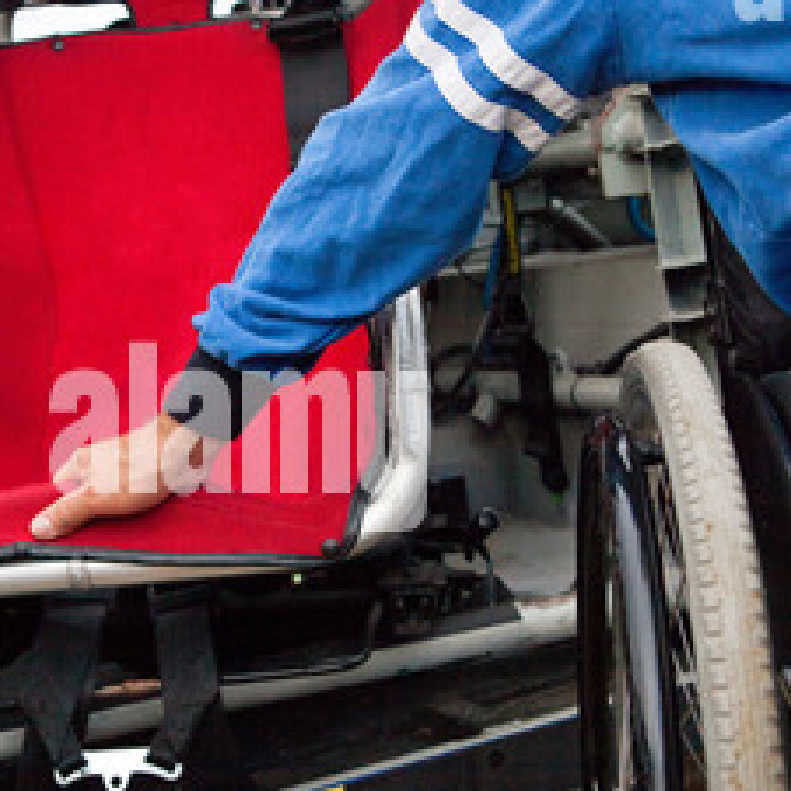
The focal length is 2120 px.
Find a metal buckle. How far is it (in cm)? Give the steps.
Position in the image: (117, 768)
Opposite edges: (54, 771), (180, 768)
Apparent size = sqrt((180 - 54)^2 + (771 - 768)^2) = 126 px
Actual size: about 11.9 cm
Distance = focal length * actual size / apparent size = 2120 * 11.9 / 126 = 200.2 cm
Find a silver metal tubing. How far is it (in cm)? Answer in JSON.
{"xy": [5, 743], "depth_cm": 207.4}
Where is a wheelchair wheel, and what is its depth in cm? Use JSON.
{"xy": [677, 687], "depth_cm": 167.4}
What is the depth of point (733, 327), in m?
1.690
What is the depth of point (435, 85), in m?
1.521
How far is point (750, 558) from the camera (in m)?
1.537
